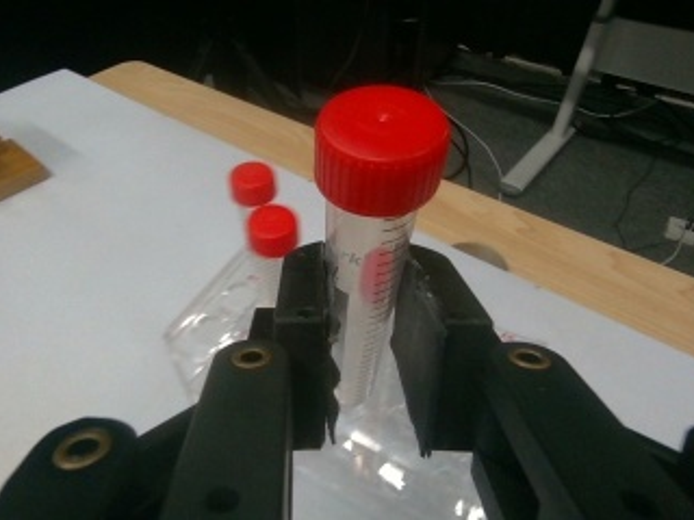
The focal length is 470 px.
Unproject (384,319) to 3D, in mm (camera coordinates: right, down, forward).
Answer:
(8, 12, 96)

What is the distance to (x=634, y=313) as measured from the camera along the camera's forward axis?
34.2cm

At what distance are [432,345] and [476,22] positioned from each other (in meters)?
2.234

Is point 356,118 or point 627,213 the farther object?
point 627,213

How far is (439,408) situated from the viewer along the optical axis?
7.7cm

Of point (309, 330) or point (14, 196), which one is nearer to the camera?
point (309, 330)

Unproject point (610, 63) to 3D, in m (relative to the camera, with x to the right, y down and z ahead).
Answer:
(0.769, -0.575, 1.424)

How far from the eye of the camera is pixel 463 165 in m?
1.513

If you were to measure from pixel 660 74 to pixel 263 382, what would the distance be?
166.3 centimetres

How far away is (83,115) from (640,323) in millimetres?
545

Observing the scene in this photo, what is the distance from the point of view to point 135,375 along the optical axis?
0.898ft

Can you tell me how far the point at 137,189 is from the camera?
400 millimetres

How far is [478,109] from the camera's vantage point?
1.772m

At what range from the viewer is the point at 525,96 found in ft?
5.990

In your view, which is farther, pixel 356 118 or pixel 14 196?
pixel 14 196

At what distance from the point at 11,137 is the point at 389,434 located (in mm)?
490

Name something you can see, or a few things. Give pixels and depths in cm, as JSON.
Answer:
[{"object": "red-capped tube", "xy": [376, 232], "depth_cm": 7.5}]

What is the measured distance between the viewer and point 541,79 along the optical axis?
1.900 metres
